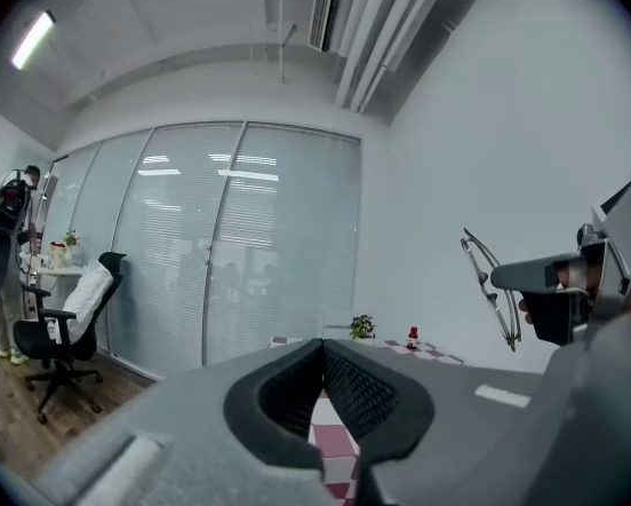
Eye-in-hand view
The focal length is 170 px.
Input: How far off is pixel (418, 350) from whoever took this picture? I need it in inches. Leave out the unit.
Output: 25.6
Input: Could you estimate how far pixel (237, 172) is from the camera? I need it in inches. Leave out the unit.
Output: 48.7
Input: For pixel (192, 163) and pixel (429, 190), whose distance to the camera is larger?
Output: pixel (192, 163)
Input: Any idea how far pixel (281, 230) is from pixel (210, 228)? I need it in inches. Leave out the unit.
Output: 20.7
